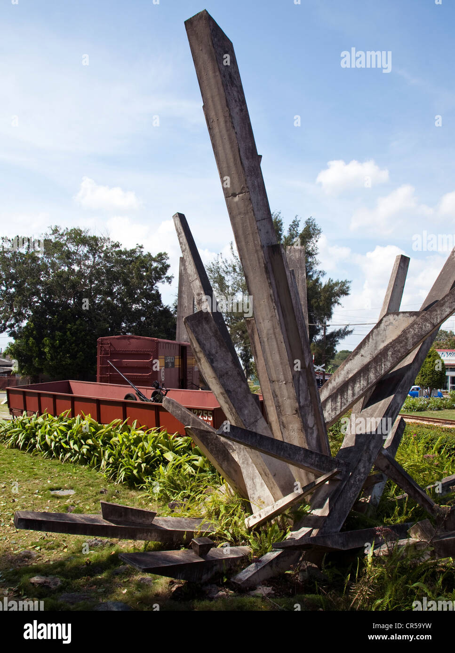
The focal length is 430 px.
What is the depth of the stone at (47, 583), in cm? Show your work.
Opposite edges: (30, 578), (61, 585)
Real span ≈ 28.5 cm
Span in pixels = sqrt((61 - 30)^2 + (585 - 578)^2) = 32 px
Distance = focal length * real span / span in pixels = 430 * 28.5 / 32 = 383.0 cm
